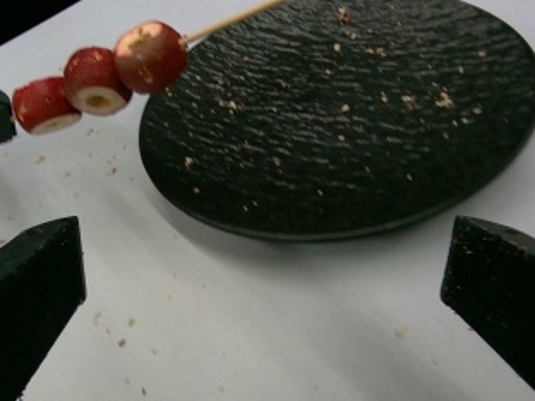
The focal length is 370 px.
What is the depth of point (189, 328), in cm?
16.2
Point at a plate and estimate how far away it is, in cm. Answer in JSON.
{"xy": [381, 110], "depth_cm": 19.9}
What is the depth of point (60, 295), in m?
0.073
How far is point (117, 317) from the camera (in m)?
0.175
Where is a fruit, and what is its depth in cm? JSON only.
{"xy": [96, 77], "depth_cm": 15.5}
